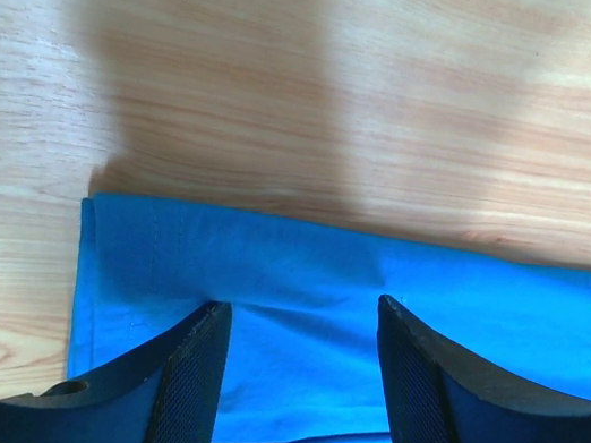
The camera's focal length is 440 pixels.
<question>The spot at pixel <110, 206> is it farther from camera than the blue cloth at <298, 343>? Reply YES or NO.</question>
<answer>NO</answer>
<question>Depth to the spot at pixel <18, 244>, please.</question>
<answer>Approx. 12.4cm</answer>
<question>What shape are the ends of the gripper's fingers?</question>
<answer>The finger ends are narrow and rounded.</answer>
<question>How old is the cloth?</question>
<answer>Can't tell from the photo.</answer>
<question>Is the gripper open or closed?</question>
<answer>The gripper is open, with a clear gap between its two fingers.</answer>
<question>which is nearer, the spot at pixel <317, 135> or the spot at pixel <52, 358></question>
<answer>The spot at pixel <317, 135></answer>
